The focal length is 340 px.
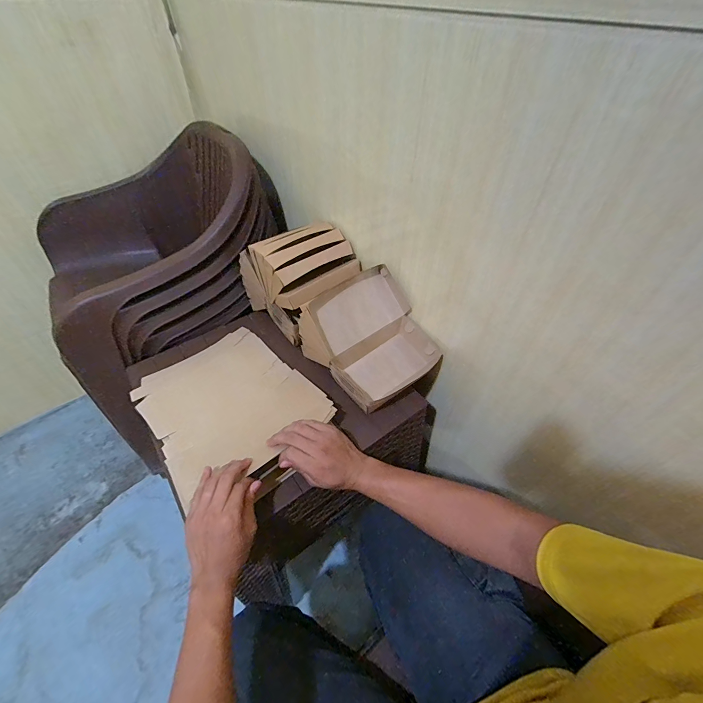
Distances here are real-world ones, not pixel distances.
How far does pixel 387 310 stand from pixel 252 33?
615 mm

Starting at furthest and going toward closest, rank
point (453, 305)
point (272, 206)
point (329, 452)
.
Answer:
point (272, 206), point (453, 305), point (329, 452)

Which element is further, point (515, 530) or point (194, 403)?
point (194, 403)

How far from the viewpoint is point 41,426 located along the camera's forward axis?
126.3 centimetres

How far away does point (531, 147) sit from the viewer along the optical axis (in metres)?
0.367

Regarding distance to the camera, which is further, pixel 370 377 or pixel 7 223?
pixel 7 223

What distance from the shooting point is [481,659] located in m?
0.486

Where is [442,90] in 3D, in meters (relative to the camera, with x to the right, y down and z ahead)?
(0.112, -0.322, 0.418)

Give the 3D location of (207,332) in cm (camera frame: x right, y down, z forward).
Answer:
(-34.2, -4.5, 80.7)

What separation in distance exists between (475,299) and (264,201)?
0.575 metres

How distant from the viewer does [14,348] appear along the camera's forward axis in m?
1.135

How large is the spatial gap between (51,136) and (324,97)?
86.5 cm

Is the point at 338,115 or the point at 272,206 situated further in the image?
the point at 272,206

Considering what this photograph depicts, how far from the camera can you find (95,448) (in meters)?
1.231

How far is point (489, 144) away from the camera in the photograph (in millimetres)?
403

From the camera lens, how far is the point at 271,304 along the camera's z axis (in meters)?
0.720

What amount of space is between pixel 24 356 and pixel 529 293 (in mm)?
1532

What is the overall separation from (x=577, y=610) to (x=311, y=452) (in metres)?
0.338

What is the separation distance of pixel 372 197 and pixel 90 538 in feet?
4.173

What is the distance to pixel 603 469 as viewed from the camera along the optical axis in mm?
496

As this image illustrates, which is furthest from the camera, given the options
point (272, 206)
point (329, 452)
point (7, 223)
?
point (7, 223)

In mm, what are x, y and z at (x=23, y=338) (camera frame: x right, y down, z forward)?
(-1095, -42, 1130)

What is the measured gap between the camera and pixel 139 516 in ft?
3.506
